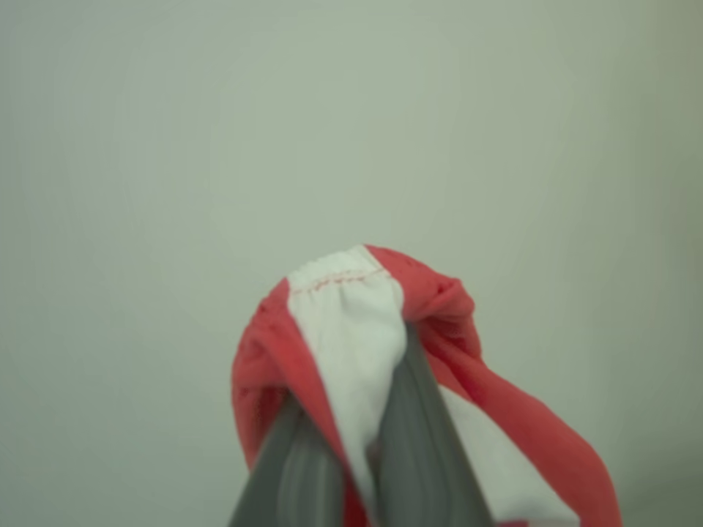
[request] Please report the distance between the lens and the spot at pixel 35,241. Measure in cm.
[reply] 62.0
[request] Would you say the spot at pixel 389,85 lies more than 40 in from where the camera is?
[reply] no
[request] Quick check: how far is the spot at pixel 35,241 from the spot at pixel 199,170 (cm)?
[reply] 31.7
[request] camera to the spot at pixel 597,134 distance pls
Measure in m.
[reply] 0.727
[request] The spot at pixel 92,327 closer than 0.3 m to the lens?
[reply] no
